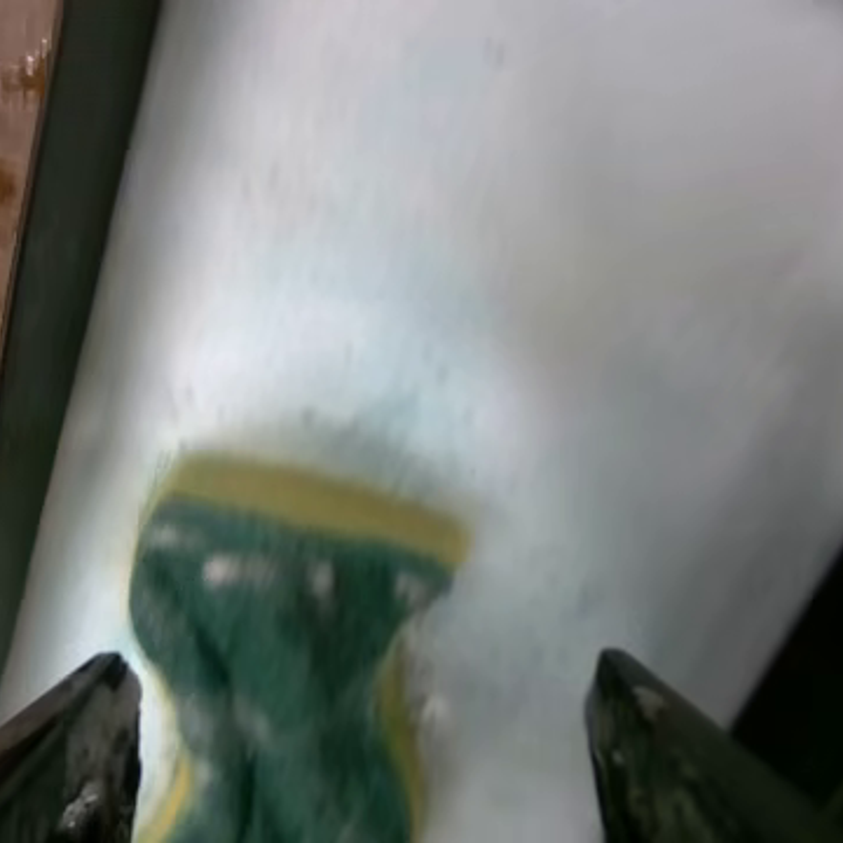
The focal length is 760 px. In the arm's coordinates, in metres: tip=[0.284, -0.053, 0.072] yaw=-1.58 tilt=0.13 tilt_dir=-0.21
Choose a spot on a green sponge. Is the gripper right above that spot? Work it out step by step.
Green sponge: at (293, 563)
Going straight down, the gripper lands at: (351, 459)
Gap right in the image ≈ -0.011 m
Gap up in the image ≈ -0.007 m
Image right, in the arm's axes = (cos(yaw), sin(yaw)) = (cos(-1.58), sin(-1.58)) = (-0.009, -1.000)
Image up, in the arm's axes = (-sin(yaw), cos(yaw)) = (1.000, -0.009)
Move = gap right · image right + gap up · image up = -0.011 · (-0.009, -1.000) + (-0.007) · (1.000, -0.009) = (-0.007, 0.011) m
Goal = tip + move = (0.284, -0.053) + (-0.007, 0.011) = (0.277, -0.042) m
Length of the move = √((-0.007)² + 0.011²) = 0.013 m
Lined up (within 0.02 m)? 0.013 < 0.02, so yes
